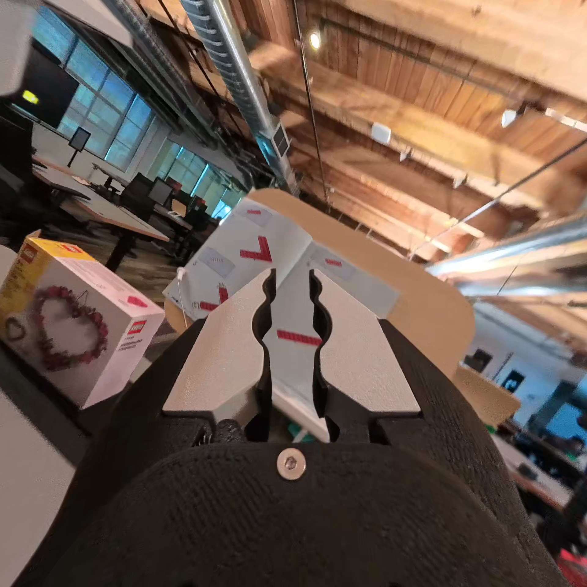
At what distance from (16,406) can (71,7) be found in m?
0.363

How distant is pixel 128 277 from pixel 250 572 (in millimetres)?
3305

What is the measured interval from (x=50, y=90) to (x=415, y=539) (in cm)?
693.3

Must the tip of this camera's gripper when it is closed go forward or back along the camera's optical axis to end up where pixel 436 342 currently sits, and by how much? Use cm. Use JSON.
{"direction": "forward", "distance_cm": 13.0}

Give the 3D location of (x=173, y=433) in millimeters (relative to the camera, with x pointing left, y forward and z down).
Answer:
(29, 59, 34)

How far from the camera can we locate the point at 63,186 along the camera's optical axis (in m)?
1.805

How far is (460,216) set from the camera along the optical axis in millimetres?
3910

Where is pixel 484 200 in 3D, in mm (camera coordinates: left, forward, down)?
(-2890, 3733, -1407)

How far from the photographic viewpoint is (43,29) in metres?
4.502

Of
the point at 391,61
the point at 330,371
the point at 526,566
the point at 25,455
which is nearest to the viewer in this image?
the point at 526,566

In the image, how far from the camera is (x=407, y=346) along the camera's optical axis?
0.083m

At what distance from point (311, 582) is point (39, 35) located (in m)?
8.041

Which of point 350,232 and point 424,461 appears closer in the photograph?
point 424,461

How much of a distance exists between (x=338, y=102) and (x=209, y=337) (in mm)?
3893

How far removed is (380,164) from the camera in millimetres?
4151

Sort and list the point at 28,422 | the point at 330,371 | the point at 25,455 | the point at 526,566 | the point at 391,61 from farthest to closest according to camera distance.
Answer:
the point at 391,61 > the point at 28,422 > the point at 25,455 > the point at 330,371 > the point at 526,566

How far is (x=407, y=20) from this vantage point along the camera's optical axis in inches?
71.94

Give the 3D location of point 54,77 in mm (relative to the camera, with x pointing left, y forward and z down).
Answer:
(4061, 4192, -3676)

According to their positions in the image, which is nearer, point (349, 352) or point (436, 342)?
point (349, 352)

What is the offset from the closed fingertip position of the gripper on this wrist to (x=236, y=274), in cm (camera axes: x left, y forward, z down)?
(7.0, 15.1, -1.0)

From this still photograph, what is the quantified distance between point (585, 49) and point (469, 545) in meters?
2.828

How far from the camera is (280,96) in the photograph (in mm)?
4269

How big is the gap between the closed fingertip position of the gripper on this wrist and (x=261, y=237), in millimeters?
171

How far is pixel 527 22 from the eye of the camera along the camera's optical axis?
1611mm

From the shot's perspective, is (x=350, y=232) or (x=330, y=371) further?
(x=350, y=232)

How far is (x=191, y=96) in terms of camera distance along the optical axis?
16.238 ft

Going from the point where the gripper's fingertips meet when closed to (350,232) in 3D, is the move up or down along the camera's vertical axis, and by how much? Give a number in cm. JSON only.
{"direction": "up", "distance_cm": 6.5}
